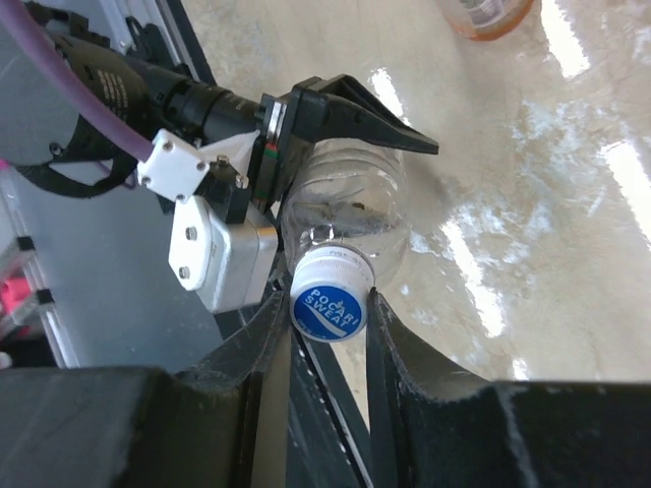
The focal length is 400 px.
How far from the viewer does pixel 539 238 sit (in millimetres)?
316

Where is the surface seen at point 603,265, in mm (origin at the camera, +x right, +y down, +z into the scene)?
(202, 12, 296)

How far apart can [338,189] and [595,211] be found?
0.712 feet

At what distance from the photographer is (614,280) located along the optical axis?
0.293 meters

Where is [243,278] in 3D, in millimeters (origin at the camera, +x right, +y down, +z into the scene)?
(-37, 11, 163)

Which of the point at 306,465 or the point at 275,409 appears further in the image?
the point at 306,465

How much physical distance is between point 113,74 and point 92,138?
3.3 centimetres

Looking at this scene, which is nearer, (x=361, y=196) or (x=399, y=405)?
(x=399, y=405)

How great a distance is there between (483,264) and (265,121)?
229 mm

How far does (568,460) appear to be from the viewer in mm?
30

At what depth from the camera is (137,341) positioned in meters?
0.614

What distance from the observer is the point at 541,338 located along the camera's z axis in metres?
0.325

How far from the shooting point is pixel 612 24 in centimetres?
27.3

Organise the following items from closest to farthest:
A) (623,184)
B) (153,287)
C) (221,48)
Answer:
(623,184) < (221,48) < (153,287)

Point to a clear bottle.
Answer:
(351,198)

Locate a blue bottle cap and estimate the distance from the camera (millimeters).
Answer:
[328, 303], 137 millimeters

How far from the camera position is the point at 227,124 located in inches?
8.59

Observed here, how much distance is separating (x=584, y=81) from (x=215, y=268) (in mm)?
292

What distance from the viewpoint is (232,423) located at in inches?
2.18
